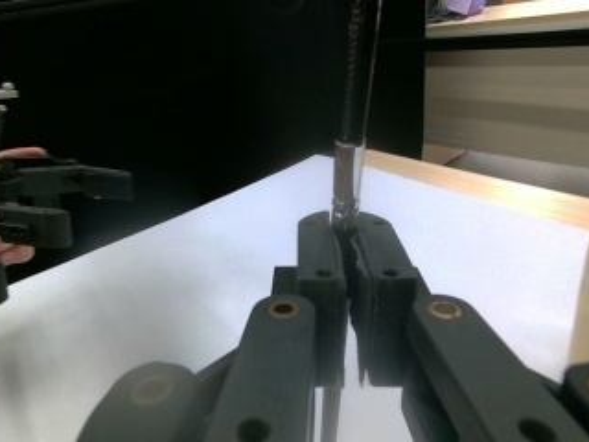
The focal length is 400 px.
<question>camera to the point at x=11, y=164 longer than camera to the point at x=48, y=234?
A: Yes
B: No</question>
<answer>A</answer>
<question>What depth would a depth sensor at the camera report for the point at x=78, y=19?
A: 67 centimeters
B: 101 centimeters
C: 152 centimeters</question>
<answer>B</answer>
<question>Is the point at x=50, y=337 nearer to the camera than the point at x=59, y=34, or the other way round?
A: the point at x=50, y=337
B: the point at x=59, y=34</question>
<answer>A</answer>
